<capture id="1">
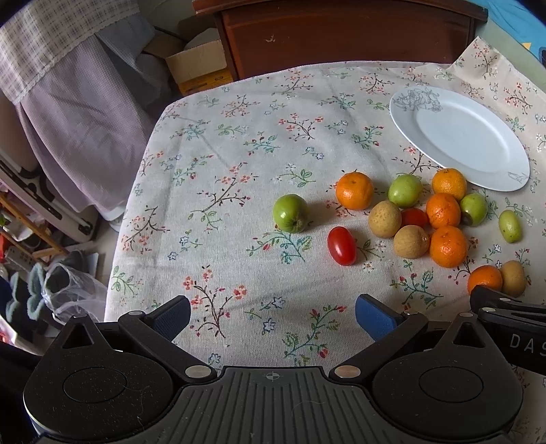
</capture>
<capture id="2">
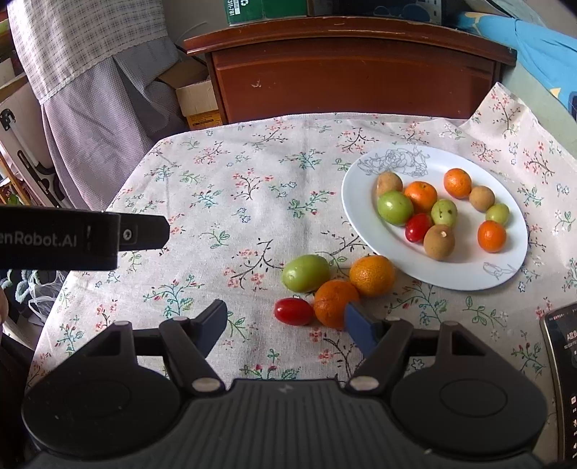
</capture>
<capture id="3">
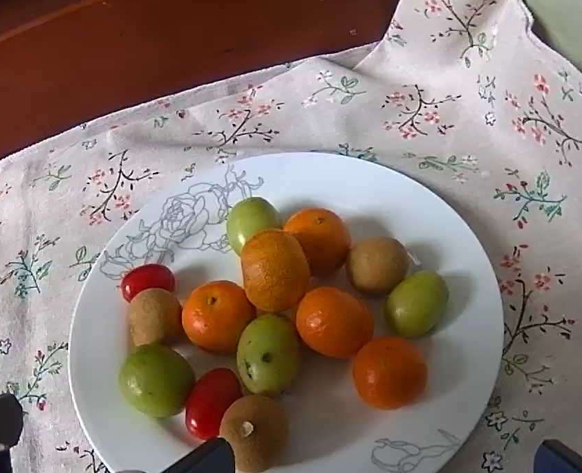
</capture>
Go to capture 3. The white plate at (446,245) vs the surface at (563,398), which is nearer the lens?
The surface at (563,398)
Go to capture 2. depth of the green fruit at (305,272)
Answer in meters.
0.190 meters
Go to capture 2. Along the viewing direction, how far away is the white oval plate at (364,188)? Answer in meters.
0.255 meters
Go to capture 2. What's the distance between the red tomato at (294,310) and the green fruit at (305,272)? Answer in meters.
0.029 meters
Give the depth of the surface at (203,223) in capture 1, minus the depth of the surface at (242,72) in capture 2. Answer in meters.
-0.108 meters
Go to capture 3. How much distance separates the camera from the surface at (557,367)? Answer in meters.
0.201 meters
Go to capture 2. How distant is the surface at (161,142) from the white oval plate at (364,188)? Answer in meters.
0.340 meters
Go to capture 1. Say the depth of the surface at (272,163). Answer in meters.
0.253 meters
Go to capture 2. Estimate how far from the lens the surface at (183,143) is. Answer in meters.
0.387 meters
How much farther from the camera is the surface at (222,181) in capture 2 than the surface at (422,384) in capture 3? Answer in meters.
0.124 meters
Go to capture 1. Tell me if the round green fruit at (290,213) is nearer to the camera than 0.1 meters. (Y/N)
N
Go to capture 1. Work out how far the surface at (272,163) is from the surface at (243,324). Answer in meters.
0.160 meters
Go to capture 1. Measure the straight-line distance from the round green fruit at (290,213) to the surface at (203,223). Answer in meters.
0.086 meters
